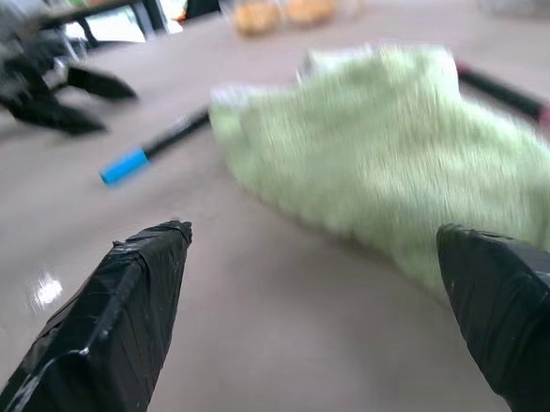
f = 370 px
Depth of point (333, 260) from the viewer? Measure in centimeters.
14.9
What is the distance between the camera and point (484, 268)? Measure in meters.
0.077
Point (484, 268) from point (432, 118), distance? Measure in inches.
3.2
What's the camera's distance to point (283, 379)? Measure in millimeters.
116
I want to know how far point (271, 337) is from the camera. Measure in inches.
5.0
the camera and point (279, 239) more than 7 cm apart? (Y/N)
Y
